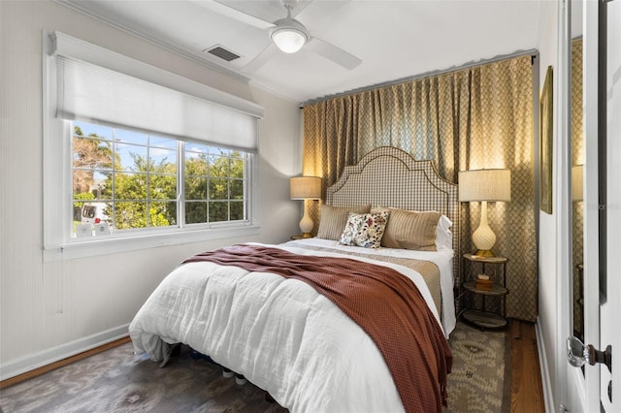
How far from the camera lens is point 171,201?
3.09 meters

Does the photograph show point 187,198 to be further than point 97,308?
Yes

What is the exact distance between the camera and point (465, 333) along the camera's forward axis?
266 centimetres

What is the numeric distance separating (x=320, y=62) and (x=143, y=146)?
1967 millimetres

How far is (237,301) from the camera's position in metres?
1.74

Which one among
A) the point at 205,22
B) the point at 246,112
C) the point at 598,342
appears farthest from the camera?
the point at 246,112

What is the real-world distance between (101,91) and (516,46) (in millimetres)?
3678

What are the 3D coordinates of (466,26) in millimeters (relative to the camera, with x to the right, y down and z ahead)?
(1302, -1505, 2568)

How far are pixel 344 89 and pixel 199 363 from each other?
3483 millimetres

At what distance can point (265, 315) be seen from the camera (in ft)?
5.22

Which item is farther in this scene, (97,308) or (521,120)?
(521,120)

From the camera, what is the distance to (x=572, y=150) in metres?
1.15

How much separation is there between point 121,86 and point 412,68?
113 inches

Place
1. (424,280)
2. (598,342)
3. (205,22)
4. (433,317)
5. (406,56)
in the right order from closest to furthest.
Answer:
(598,342) → (433,317) → (424,280) → (205,22) → (406,56)

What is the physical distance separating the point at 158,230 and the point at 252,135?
5.23 ft

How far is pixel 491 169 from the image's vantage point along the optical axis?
2859 mm

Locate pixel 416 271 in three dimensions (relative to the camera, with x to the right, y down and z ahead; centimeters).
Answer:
(74, 46, 214)

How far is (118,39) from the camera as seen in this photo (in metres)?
2.58

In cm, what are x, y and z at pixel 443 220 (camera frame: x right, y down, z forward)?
(137, 14, 315)

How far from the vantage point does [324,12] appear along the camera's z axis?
2316mm

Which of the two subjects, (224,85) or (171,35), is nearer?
(171,35)

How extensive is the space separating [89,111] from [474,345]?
139 inches

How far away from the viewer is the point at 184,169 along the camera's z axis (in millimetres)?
3188
